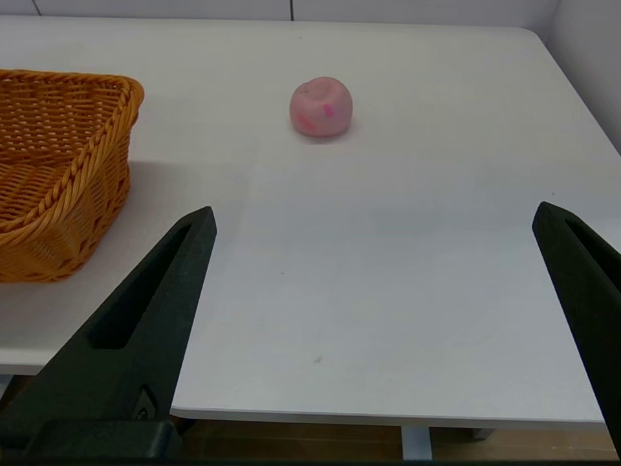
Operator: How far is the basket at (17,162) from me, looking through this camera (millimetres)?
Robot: 393 millimetres
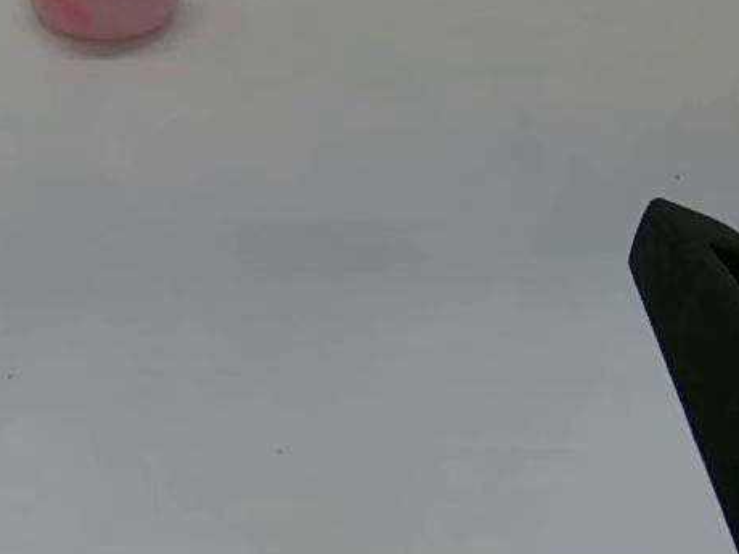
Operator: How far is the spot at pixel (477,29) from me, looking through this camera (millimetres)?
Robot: 433 millimetres
